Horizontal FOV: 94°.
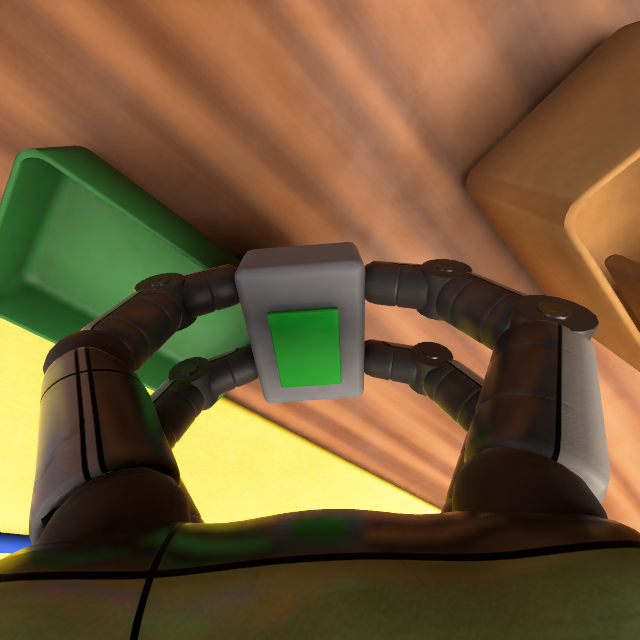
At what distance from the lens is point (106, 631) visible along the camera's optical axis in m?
0.026

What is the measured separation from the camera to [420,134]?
15.5 cm

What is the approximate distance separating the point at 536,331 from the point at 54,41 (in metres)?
0.217

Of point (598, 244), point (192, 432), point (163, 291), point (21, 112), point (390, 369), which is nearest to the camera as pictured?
point (163, 291)

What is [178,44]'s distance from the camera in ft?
0.436

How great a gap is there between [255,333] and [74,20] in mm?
157

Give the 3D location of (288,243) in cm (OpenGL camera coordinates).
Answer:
(-1.9, 4.7, -18.3)

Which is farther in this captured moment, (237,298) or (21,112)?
(21,112)

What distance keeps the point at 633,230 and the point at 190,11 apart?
265 millimetres

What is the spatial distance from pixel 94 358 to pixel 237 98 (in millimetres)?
140

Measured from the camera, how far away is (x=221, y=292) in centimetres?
10.7

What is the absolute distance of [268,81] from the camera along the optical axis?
141 mm

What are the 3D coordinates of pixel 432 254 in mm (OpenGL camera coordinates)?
(72, 42, -191)

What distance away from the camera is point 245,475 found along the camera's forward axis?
303 millimetres

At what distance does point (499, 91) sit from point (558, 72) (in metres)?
0.028

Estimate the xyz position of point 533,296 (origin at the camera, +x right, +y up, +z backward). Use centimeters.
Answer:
(5.7, 0.6, -8.0)

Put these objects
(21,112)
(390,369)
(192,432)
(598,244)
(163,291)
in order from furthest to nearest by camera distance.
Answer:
(192,432) > (598,244) > (21,112) > (390,369) > (163,291)

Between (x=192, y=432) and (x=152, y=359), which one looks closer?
(x=152, y=359)

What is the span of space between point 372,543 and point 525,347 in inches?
2.07

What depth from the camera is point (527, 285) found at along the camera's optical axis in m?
0.206

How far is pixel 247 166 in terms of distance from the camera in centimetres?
16.0

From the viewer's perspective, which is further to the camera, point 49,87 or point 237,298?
point 49,87

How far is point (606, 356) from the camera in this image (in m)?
0.244
